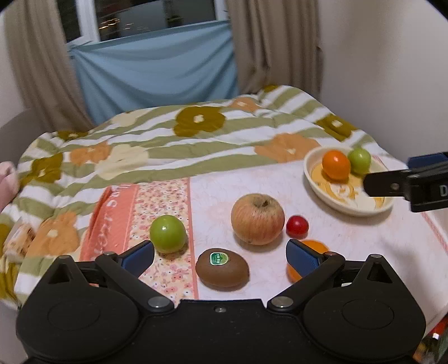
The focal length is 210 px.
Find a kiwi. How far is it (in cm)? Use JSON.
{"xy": [221, 268], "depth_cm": 23.1}
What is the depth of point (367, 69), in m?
0.798
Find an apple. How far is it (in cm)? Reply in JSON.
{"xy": [167, 230], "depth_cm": 27.0}
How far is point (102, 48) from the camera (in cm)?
100.8
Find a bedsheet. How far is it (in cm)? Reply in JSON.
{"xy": [66, 170], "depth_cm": 78.4}
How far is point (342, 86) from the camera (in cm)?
106.8
